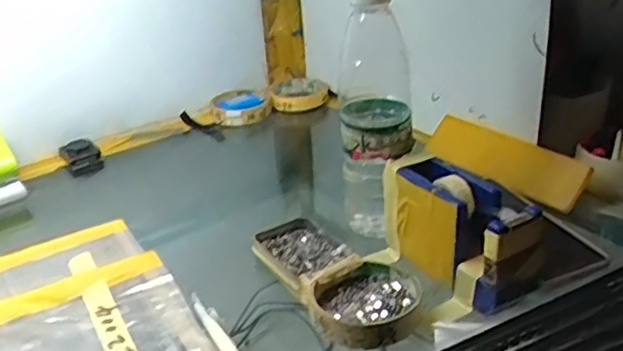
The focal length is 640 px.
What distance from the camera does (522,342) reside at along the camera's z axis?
35.7 centimetres

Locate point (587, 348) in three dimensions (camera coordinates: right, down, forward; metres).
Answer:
(0.149, 0.094, 0.346)

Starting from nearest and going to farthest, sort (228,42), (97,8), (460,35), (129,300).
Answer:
(129,300), (460,35), (228,42), (97,8)

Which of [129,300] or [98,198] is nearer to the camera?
[129,300]

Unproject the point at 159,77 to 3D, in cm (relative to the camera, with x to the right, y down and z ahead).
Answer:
(-26.6, -17.1, 111.5)

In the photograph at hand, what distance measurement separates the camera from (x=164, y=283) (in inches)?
21.38

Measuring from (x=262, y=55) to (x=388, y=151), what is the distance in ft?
1.613

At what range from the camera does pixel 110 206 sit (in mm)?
946

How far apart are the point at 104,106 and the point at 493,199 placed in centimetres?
89.5

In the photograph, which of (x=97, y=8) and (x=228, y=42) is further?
(x=97, y=8)

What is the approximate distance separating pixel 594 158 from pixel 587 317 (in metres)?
0.331

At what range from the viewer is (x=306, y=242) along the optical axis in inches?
23.00

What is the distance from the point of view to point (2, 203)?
730 mm

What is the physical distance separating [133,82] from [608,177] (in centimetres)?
80.9

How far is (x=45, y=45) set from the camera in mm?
1173

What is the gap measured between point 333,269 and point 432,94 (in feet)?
1.148

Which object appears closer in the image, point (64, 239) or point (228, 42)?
point (64, 239)

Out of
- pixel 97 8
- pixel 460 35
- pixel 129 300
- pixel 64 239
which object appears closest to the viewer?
pixel 129 300

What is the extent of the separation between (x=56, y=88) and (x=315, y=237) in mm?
816

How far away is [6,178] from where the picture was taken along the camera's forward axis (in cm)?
73.5

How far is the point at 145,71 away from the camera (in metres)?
1.124

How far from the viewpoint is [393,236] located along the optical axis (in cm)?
56.2

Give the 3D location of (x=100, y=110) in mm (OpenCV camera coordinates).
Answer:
(-395, -121, 1201)
